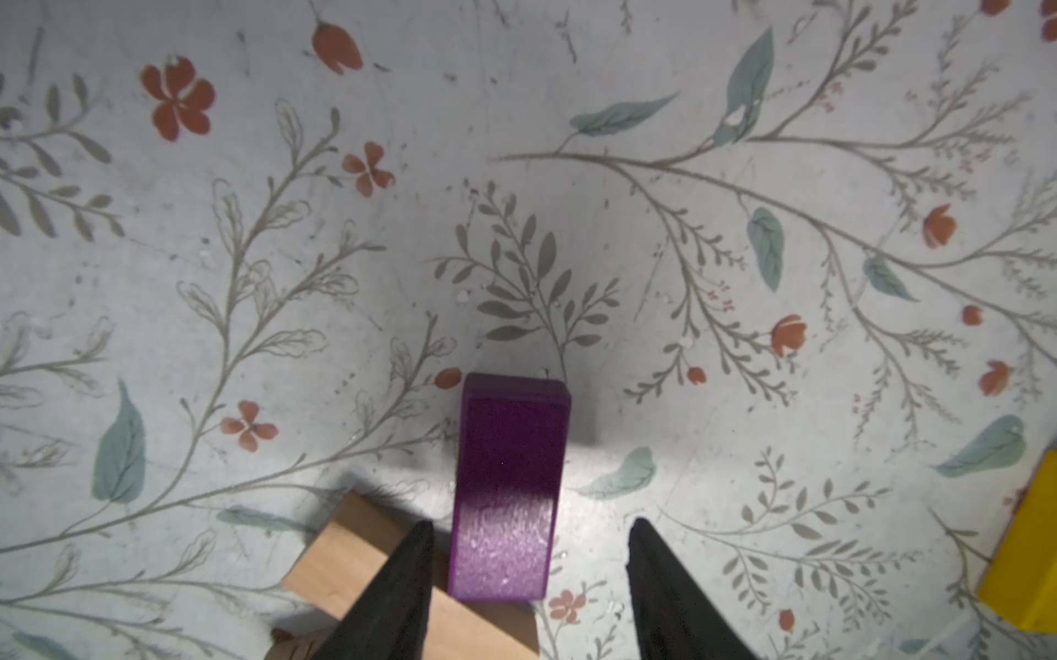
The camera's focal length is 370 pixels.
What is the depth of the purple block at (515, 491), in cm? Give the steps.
Physical size ~ 2.7 cm
Edge pixels: (455, 486), (559, 495)
Size in pixels = sqrt((559 - 455)**2 + (495 - 486)**2) = 104 px
Distance = focal length * physical size / size in pixels = 370 * 2.7 / 104 = 9.6 cm
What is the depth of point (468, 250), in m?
0.100
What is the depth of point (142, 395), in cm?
10.1
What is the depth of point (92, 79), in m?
0.086
